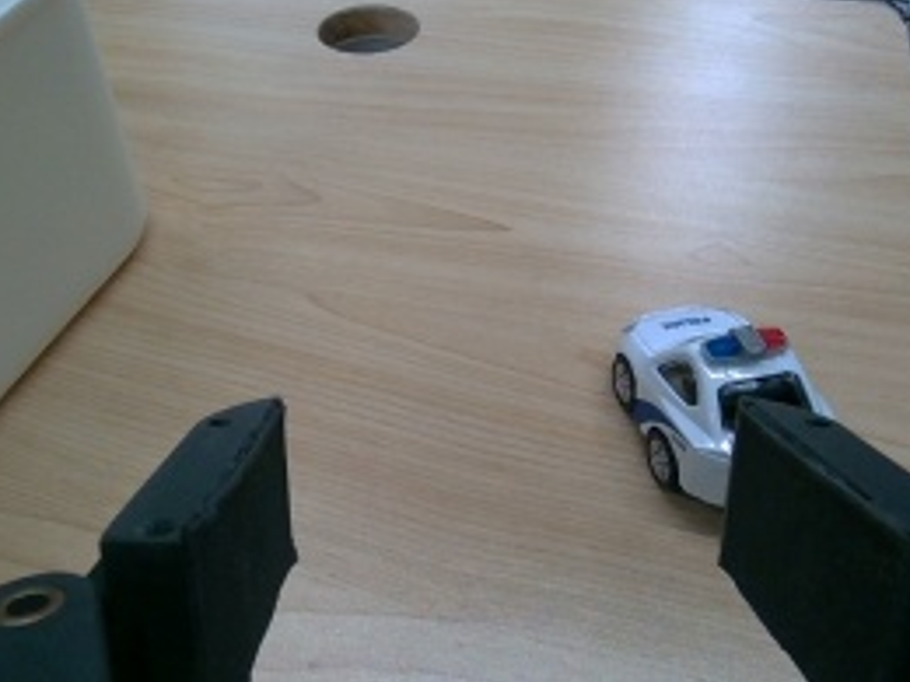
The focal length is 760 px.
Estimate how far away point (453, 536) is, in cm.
19.7
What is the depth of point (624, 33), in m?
0.360
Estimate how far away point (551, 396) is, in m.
0.225
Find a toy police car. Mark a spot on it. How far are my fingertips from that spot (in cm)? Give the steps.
Where the fingertips would meet: pixel (503, 452), depth ≈ 11.2 cm
Toy police car: pixel (708, 400), depth ≈ 18.3 cm
Forward = object depth - fingertip depth = 18.3 - 11.2 = 7.1 cm
Right of the fingertips ≈ 5.5 cm
Down from the fingertips ≈ -0.8 cm
Total distance = √(forward² + right² + down²) = √(7.1² + 5.5² + (-0.8)²) = 9.0 cm
